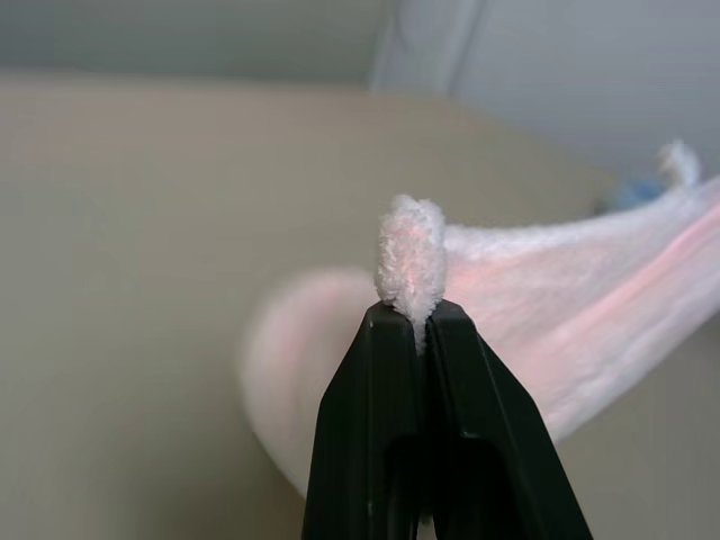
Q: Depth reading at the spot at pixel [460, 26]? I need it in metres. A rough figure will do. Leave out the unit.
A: 0.87
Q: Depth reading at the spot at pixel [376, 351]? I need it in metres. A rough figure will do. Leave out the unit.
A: 0.07
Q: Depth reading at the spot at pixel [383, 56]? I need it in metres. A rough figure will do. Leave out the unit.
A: 0.93
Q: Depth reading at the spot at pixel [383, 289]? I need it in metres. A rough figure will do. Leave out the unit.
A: 0.08
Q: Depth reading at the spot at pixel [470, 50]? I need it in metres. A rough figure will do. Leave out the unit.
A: 0.88
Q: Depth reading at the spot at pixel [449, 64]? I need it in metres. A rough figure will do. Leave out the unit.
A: 0.91
